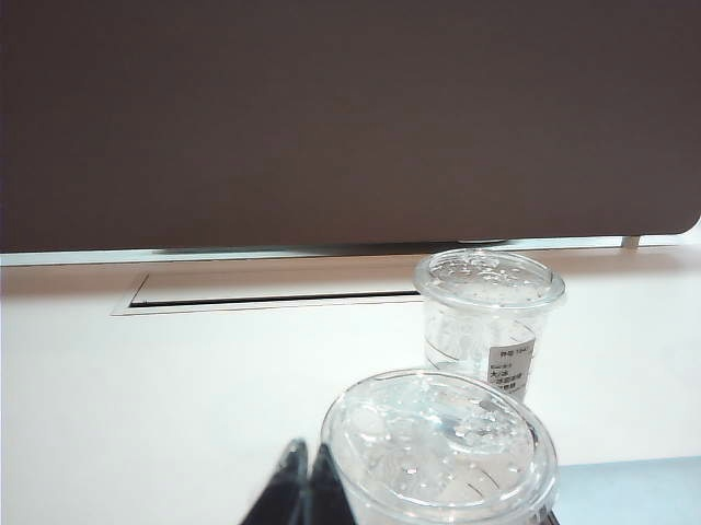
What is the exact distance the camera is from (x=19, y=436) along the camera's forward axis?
0.360 metres

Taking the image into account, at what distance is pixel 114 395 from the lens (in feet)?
1.341

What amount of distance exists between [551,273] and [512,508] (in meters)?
0.185

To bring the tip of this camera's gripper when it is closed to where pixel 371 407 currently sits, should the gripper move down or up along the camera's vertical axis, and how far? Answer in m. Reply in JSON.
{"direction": "down", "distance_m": 0.024}

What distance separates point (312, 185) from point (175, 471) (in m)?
0.397

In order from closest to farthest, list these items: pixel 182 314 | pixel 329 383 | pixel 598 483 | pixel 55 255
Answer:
pixel 598 483, pixel 329 383, pixel 182 314, pixel 55 255

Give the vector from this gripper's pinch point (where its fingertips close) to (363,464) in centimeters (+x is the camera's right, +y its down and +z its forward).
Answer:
(1.0, 3.7, 9.2)

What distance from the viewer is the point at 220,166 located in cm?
61.6

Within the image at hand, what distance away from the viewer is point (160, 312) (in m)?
0.550

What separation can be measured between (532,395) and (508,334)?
0.146 metres

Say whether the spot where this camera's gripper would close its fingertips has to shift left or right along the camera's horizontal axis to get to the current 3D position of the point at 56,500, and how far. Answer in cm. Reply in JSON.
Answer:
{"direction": "left", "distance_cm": 17.8}

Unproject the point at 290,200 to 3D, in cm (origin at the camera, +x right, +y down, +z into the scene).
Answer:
(-9.0, -8.3, 64.7)

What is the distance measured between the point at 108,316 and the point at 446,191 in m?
0.437

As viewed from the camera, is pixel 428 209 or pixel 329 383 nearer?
pixel 329 383

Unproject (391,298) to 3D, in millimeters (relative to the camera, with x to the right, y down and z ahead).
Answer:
(38, 41, 595)

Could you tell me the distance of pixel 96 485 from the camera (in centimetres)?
32.0

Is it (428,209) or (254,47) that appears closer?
(254,47)

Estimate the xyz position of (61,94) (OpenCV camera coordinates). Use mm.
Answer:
(-331, -189, 555)

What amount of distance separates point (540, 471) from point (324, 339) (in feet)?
1.077

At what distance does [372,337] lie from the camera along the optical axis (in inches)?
19.87

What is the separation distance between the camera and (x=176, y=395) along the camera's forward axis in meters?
0.410

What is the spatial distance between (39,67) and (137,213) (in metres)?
0.187

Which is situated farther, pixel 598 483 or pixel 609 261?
pixel 609 261

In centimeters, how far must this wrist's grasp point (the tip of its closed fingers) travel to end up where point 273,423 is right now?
30.0

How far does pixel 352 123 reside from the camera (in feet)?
2.006

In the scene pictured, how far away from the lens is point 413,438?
0.200 m

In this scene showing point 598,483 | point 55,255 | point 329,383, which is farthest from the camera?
point 55,255
